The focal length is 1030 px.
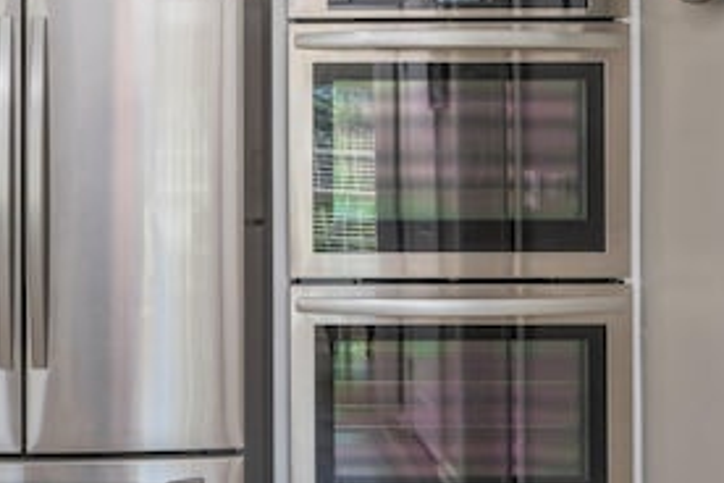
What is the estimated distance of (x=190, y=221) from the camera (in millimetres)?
2066

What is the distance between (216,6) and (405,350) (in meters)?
0.88

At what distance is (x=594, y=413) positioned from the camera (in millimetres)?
2452

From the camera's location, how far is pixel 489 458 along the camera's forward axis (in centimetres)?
242

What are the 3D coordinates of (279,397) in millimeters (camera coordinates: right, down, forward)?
(-195, 358, 2395)

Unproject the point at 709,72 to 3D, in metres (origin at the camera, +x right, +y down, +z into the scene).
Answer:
(0.67, -0.34, 2.14)

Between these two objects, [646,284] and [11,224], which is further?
[646,284]

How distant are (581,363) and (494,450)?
0.91 feet

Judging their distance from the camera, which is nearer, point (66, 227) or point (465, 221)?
point (66, 227)

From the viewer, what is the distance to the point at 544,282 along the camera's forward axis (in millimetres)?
2423

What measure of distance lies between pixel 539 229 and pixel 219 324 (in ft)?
2.55

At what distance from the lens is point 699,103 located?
219cm

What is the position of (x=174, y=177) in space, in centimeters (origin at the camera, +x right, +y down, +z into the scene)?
(-38, -13, 206)

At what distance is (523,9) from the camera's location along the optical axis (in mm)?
2371

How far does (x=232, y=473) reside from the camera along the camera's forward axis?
211 cm

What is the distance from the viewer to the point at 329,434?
2.37m

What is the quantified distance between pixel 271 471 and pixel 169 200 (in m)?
0.92

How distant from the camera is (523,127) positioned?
2.39 meters

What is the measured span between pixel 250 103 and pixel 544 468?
1260 mm

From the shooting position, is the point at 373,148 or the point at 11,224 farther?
the point at 373,148

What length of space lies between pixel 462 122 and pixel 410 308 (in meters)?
0.43
